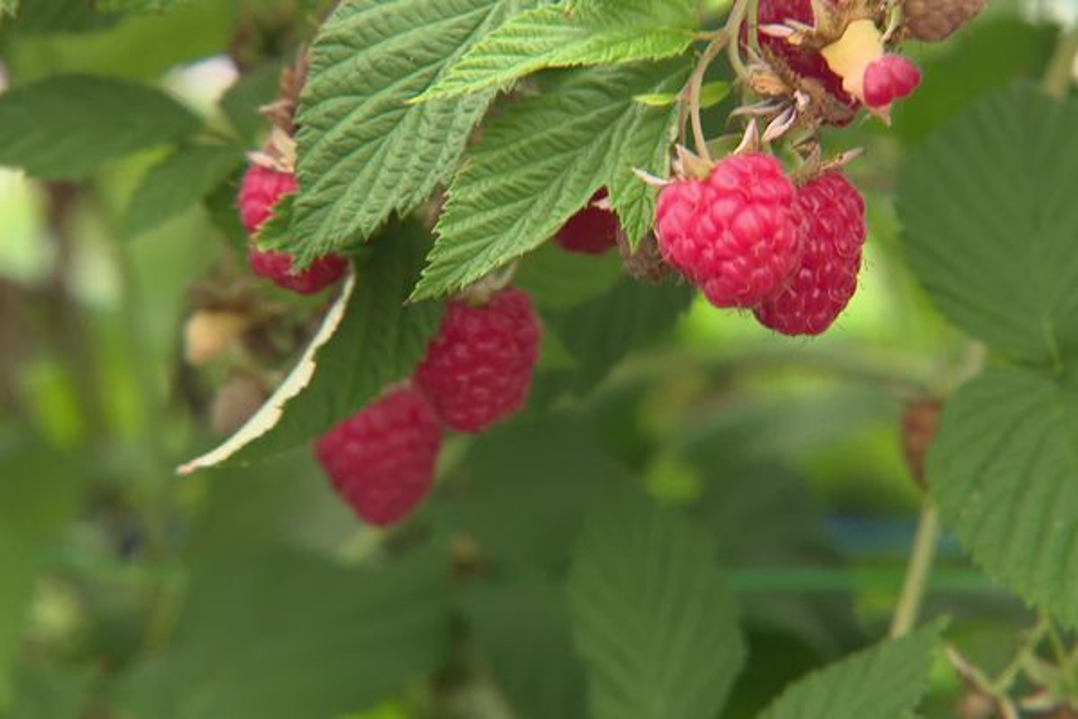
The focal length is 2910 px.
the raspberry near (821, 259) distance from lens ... 41.3 cm
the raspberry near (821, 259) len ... 2.3 cm
